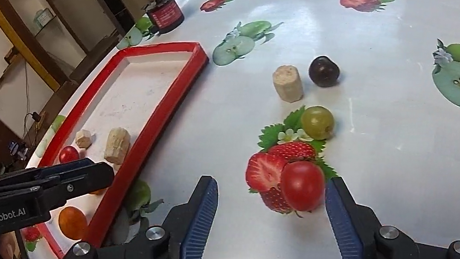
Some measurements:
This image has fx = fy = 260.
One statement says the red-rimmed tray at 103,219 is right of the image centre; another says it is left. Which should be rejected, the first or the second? the first
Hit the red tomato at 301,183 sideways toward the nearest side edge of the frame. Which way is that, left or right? right
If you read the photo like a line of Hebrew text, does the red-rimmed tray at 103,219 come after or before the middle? after
